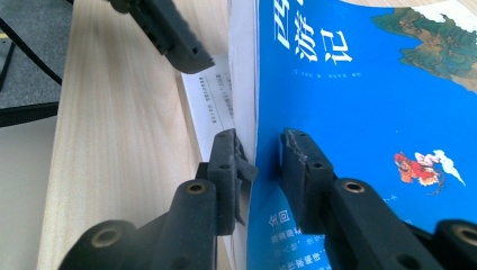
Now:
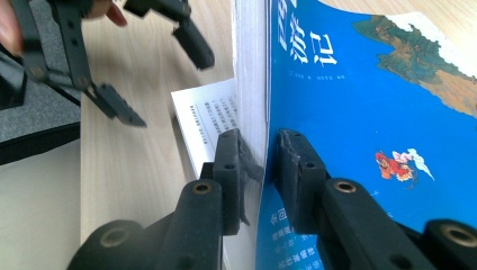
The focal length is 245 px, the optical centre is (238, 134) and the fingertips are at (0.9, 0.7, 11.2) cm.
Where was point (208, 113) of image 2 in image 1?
[219, 86]
